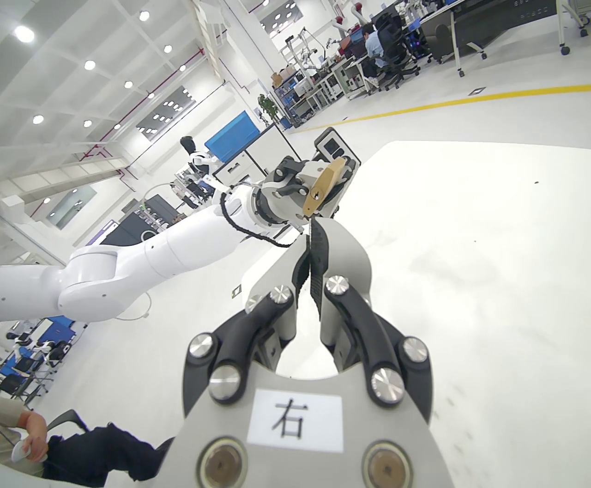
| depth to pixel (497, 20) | 1813 millimetres |
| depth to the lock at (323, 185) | 189 millimetres |
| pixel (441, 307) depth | 249 millimetres |
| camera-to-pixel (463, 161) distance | 381 millimetres |
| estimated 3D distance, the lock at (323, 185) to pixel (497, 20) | 3119 millimetres |
